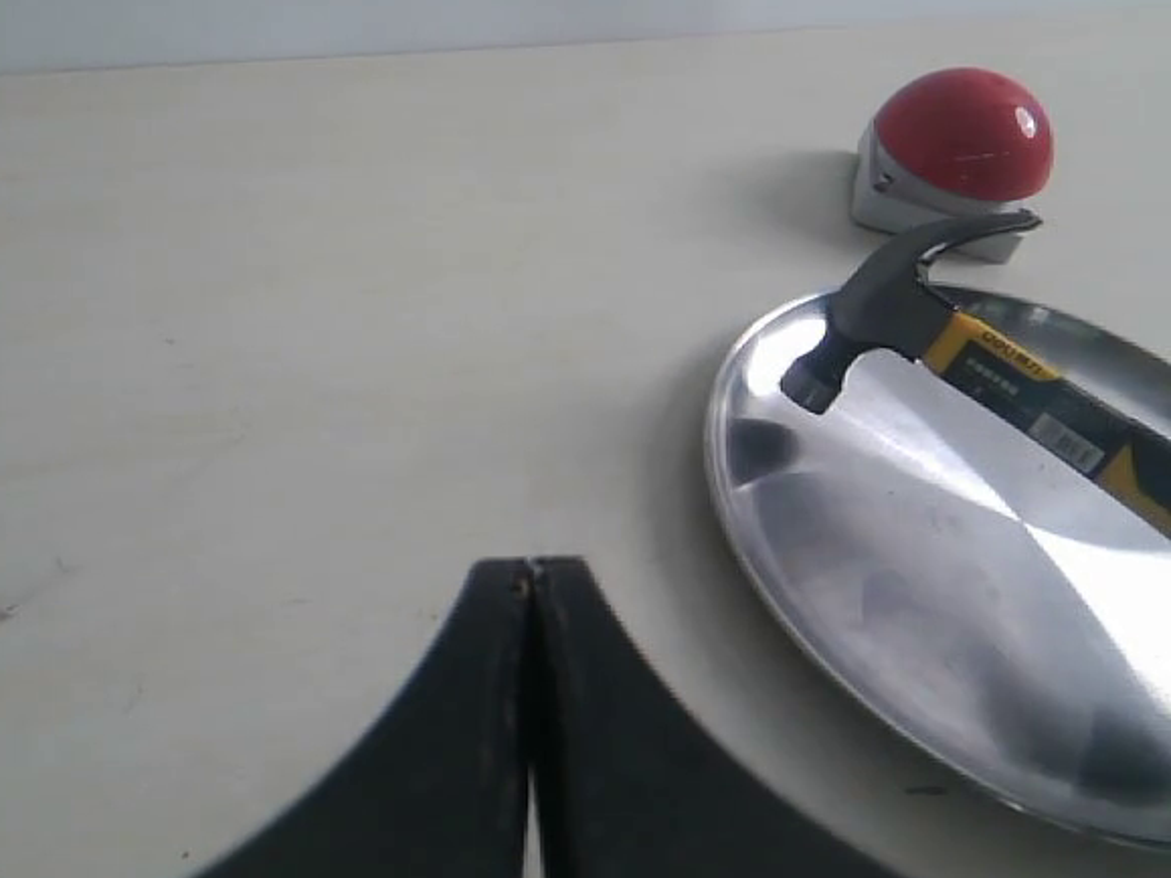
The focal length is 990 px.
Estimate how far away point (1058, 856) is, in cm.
30.0
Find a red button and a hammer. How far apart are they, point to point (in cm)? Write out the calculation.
Red button: pixel (965, 128), depth ≈ 50.9 cm
Hammer: pixel (884, 308), depth ≈ 34.4 cm
Offset across the image ≈ 14.2 cm
Depth offset = 50.9 - 34.4 = 16.5 cm
Straight-line distance = sqrt(offset across the image^2 + depth offset^2) = sqrt(14.2^2 + 16.5^2) = 21.8 cm
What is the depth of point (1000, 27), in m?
0.76
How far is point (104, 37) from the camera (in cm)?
54.8
